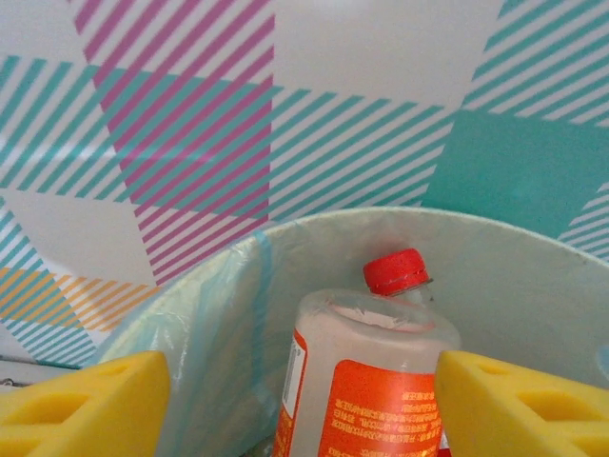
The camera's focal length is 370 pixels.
Operator: Estimate how far the surface at (x=252, y=129) lies from the surface at (x=381, y=349) in the physical scene.
a: 0.058 m
b: 0.027 m
c: 0.122 m
Robot: c
Operator: depth from camera for the surface at (x=279, y=150)
a: 0.481 m
b: 0.750 m
c: 0.308 m
d: 0.197 m
Robot: d
Operator: I'd like the distance from the camera to the surface at (x=74, y=283).
a: 0.776 m
b: 0.486 m
c: 0.304 m
d: 1.239 m
Robot: c
Operator: Along the viewing direction, how far away is the surface at (x=98, y=85)?
a: 0.313 m
b: 0.180 m
Robot: b
